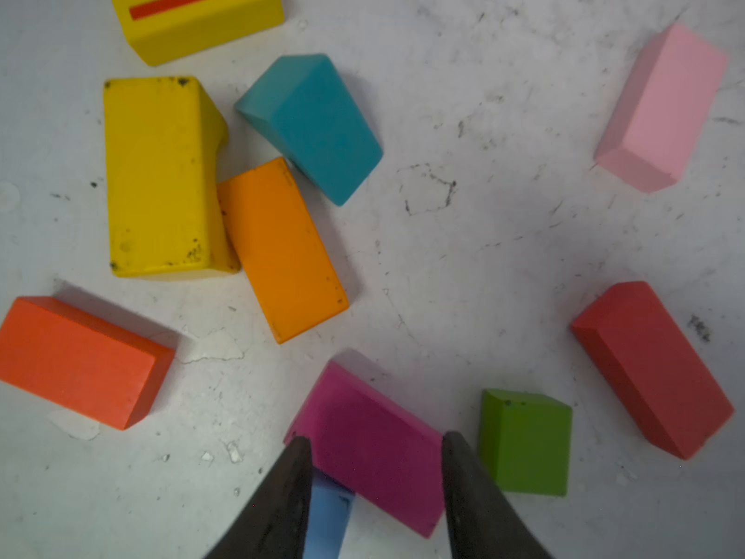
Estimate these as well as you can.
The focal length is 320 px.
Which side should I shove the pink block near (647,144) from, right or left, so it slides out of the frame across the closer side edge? left
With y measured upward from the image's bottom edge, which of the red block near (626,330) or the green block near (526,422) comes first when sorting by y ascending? the green block
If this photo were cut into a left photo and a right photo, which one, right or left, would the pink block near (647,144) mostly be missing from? left
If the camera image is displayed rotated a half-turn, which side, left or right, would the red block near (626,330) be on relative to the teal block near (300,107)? left
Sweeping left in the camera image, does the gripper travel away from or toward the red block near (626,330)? away from
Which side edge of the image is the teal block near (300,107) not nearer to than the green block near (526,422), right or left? right
